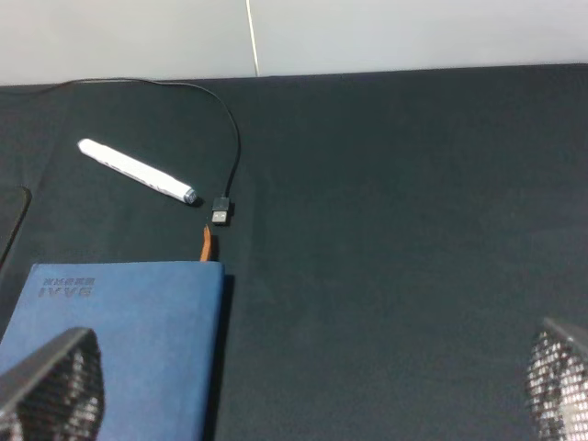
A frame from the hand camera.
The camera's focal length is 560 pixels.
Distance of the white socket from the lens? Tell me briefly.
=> This photo doesn't show any white socket.
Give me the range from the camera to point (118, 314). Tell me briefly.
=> Point (118, 314) lies at roughly 42.4 cm from the camera.
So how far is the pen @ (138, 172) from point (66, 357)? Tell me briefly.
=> The Euclidean distance from the pen @ (138, 172) to point (66, 357) measures 45.8 cm.
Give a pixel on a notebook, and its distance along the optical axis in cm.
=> (119, 339), 40.9 cm
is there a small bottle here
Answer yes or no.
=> no
